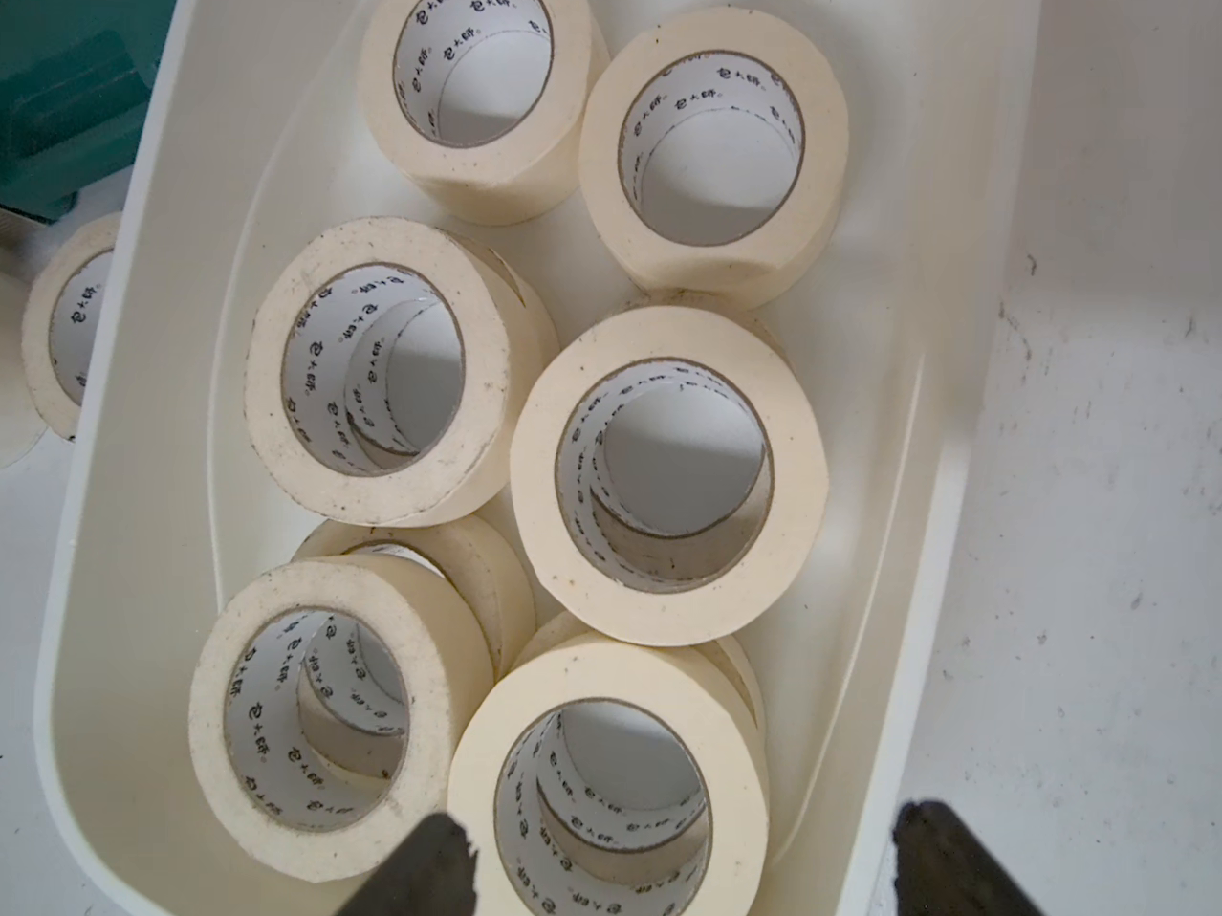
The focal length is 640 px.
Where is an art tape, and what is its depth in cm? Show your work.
Pixel: (669, 609)
Edges: (590, 625), (747, 329)
Size in pixels = √((747 − 590)² + (625 − 329)²) = 335 px
Real size ≈ 11.5 cm
Distance from the camera = focal length × real size ÷ size in pixels = 640 × 11.5 ÷ 335 = 22.0 cm
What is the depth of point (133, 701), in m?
0.282
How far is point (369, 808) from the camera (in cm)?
24.4
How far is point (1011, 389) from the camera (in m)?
0.286
